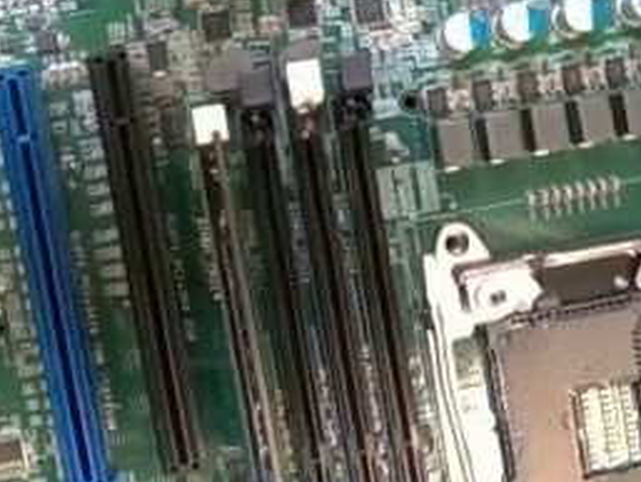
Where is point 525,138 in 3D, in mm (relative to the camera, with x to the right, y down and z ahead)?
(44, -22, 221)

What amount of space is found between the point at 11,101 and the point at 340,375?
9.1cm

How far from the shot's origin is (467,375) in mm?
222

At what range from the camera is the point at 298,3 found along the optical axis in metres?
0.215

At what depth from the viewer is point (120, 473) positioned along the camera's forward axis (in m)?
0.213

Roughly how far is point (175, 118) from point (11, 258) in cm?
4.7

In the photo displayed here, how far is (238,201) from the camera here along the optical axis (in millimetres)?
213

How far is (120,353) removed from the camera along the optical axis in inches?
8.35

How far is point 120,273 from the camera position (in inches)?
8.29

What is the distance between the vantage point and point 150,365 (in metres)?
0.203

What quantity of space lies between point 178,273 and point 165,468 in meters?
0.042

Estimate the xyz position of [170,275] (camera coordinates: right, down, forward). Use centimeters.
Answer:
(-3.3, 0.8, 21.1)

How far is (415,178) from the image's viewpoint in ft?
0.723

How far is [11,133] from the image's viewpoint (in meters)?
0.198

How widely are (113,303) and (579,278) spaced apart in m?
0.104

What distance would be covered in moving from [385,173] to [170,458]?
0.077m

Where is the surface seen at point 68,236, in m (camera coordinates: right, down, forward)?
(-0.054, -0.001, 0.208)
